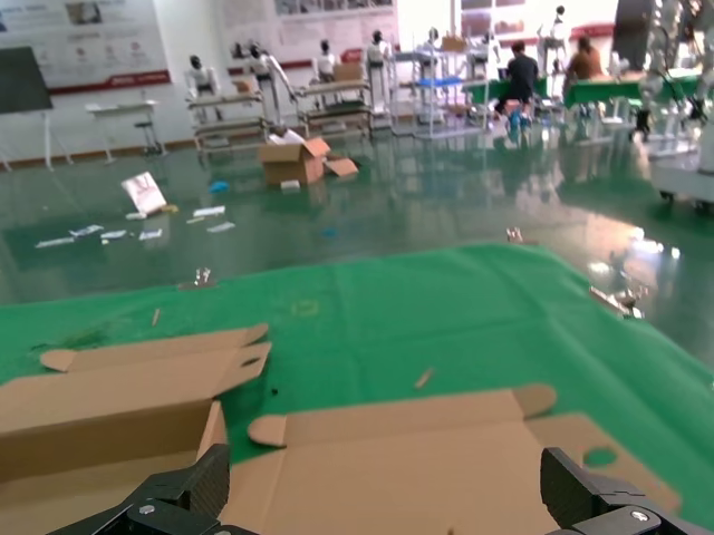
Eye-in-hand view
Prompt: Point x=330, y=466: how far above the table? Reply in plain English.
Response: Measured up from the table, point x=330, y=466 is at 0.6 inches.

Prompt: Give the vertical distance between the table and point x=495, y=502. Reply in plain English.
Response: Point x=495, y=502 is 1.4 inches above the table.

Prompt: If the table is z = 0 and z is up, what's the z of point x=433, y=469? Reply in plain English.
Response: Relative to the table, the height of point x=433, y=469 is 0.9 inches.

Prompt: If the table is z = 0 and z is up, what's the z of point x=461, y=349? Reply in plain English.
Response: Point x=461, y=349 is 0.0 inches above the table.

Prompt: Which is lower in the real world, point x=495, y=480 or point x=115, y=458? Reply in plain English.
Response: Of point x=495, y=480 and point x=115, y=458, point x=115, y=458 is lower.

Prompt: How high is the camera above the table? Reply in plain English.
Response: The camera is 12.6 inches above the table.

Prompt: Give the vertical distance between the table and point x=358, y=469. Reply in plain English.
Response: Measured up from the table, point x=358, y=469 is at 0.7 inches.

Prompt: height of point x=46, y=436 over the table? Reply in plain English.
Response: Relative to the table, the height of point x=46, y=436 is 1.5 inches.

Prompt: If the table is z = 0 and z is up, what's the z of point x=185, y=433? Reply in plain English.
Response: Measured up from the table, point x=185, y=433 is at 0.8 inches.

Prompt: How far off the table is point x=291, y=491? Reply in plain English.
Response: Measured up from the table, point x=291, y=491 is at 0.9 inches.

